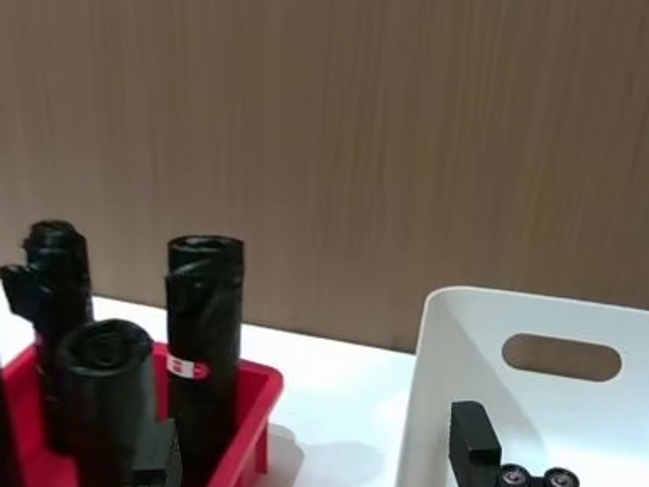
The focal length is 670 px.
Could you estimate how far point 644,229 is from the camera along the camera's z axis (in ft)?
1.681

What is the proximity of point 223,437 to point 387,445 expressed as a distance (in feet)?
0.439

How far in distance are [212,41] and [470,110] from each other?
0.215 meters

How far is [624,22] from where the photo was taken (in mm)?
460

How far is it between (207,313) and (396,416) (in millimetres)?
206

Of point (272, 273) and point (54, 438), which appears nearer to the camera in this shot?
point (54, 438)

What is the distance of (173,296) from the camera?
0.385 meters

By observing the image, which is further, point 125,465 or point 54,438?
point 54,438

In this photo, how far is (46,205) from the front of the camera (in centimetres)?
64.0

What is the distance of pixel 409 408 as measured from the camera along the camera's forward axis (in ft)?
1.148

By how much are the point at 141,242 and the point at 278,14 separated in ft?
0.833

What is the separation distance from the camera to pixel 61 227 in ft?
1.344

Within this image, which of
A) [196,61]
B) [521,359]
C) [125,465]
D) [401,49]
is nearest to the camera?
[125,465]

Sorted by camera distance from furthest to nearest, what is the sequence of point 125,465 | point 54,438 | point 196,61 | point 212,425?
point 196,61
point 54,438
point 212,425
point 125,465

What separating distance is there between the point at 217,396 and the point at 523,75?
314 millimetres

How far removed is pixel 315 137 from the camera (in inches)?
21.60

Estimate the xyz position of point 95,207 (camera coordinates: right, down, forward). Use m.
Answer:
(-0.219, -0.035, 0.627)

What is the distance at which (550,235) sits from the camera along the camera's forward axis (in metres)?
0.533

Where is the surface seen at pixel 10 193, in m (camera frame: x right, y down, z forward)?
(-0.310, -0.049, 0.644)

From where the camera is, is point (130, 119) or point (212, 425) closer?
point (212, 425)

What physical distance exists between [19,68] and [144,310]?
0.254 m

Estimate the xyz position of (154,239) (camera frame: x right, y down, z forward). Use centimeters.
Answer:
(-16.1, -0.4, 62.5)

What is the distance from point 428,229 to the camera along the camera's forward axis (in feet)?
1.826
